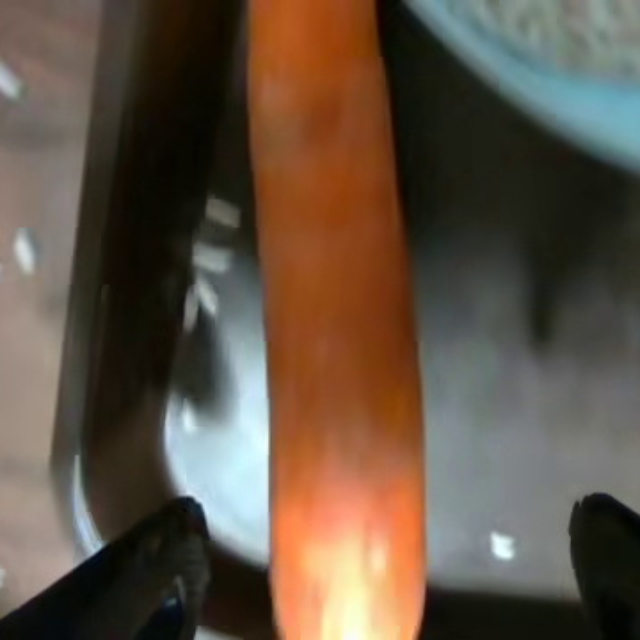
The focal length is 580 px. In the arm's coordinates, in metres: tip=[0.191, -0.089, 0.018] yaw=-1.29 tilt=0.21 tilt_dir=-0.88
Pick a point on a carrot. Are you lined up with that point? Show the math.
Carrot: pixel (344, 381)
Going straight down, the gripper lands at: (384, 525)
Offset right in the picture ≈ -0.006 m
Offset up in the picture ≈ 0.027 m
Picture right, in the arm's axes = (cos(yaw), sin(yaw)) = (cos(-1.29), sin(-1.29)) = (0.277, -0.961)
Picture up, in the arm's axes = (-sin(yaw), cos(yaw)) = (0.961, 0.277)
Move = offset right · picture right + offset up · picture up = -0.006 · (0.277, -0.961) + 0.027 · (0.961, 0.277) = (0.024, 0.013) m
New position = tip + move = (0.191, -0.089) + (0.024, 0.013) = (0.215, -0.076) m
Length of the move = √(0.024² + 0.013²) = 0.027 m
Lined up (within 0.02 m)? 0.027 ≥ 0.02, so no
